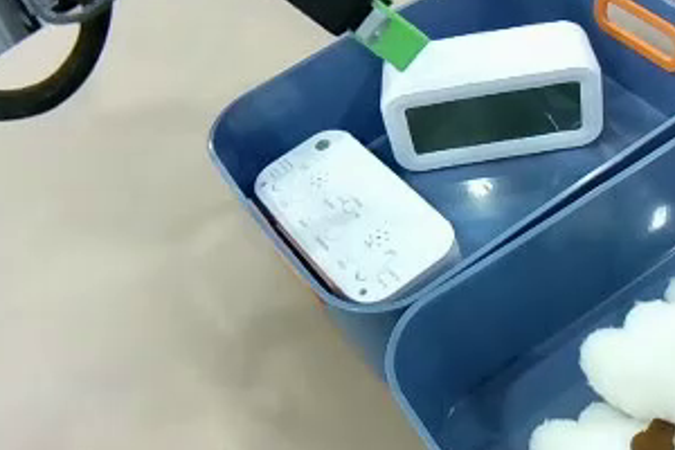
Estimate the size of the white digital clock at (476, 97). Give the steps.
Real span ≈ 13.1 cm
Endpoints: (384, 111), (600, 79)
Apparent span = √((600 − 384)² + (111 − 79)²) = 218 px
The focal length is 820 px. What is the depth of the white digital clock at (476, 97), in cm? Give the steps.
Depth = focal length × real span / apparent span = 820 × 13.1 / 218 = 49.3 cm
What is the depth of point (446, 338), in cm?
39.0
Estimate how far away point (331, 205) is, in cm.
45.8
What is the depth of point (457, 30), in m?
0.543
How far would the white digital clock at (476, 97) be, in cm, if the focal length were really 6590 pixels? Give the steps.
Depth = focal length × real span / apparent span = 6590 × 13.1 / 218 = 396.0 cm
